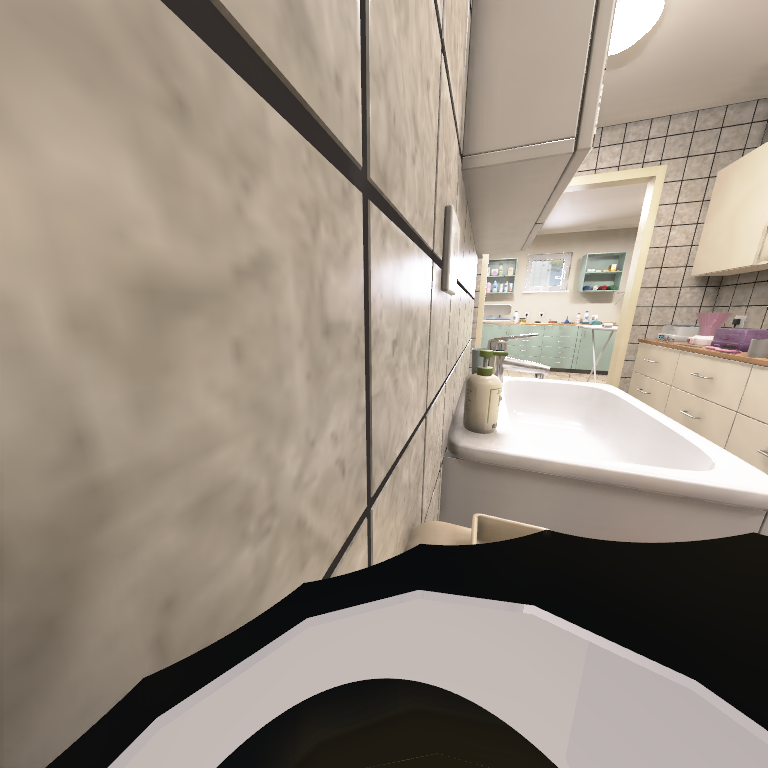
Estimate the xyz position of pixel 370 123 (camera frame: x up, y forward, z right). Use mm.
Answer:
(103, 111, -5)

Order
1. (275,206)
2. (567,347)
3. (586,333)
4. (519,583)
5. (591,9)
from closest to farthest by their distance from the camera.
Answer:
(519,583), (275,206), (591,9), (586,333), (567,347)

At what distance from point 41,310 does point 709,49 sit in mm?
2970

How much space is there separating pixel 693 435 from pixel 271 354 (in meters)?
0.743

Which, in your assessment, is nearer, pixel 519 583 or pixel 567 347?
pixel 519 583

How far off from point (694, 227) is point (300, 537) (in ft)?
11.048

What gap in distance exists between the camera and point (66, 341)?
3.6cm

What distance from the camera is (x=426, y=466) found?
32.1cm

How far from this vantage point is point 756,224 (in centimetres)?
164.5

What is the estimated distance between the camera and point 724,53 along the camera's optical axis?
5.062ft

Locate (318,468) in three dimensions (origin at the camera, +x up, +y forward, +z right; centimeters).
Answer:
(-2.9, 9.6, -2.3)

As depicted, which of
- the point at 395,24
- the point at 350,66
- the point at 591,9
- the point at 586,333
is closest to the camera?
the point at 350,66

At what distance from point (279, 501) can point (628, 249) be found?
6732mm

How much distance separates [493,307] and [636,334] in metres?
3.183

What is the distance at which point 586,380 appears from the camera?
176.54 inches

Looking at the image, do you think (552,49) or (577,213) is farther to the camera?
(577,213)

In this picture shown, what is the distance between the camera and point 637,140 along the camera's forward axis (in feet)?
6.923

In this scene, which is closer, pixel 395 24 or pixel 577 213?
pixel 395 24

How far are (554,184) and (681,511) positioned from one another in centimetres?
50.0

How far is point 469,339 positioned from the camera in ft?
3.305

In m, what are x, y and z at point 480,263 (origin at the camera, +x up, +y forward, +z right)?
(1.150, 2.657, 0.921)

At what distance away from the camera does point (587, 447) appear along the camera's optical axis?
75.1 centimetres

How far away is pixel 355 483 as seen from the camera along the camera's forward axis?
0.128 m
